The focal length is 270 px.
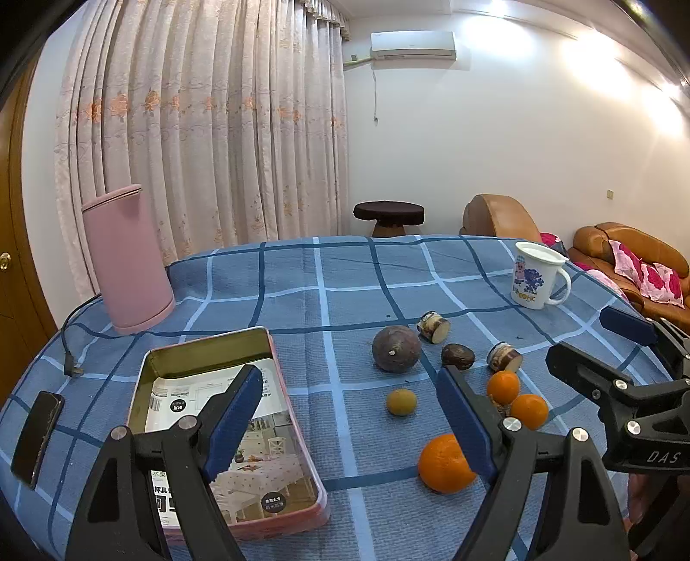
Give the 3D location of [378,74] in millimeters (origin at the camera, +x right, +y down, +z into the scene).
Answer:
(310, -2206, 1921)

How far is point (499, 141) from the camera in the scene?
184.7 cm

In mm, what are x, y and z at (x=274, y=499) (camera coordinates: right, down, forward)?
(-54, 149, 149)

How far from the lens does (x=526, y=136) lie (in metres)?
1.697

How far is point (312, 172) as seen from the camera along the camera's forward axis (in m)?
2.006

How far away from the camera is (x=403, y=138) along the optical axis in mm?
2204

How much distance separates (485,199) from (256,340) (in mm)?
1563

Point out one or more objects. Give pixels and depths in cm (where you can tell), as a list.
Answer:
- small yellow fruit [401,401]: 21.6 cm
- dark phone [37,432]
- big orange [444,464]: 14.5 cm
- pink cylinder [125,263]: 29.5 cm
- open pink tin [170,358]: 24.3 cm
- purple round fruit [396,348]: 24.8 cm

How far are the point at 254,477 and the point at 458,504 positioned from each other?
6.21 inches

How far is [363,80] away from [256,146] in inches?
63.93

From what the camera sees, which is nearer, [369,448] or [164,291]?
[369,448]

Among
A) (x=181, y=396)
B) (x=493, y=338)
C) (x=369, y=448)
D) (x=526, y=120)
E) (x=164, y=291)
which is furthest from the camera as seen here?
(x=526, y=120)

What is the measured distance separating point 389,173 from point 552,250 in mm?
2351

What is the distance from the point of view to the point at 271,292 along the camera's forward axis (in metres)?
0.433

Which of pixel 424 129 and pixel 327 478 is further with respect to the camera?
pixel 424 129

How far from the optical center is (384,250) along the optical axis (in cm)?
49.3

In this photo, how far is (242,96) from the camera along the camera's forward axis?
103.1 cm

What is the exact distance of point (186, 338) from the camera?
319 mm
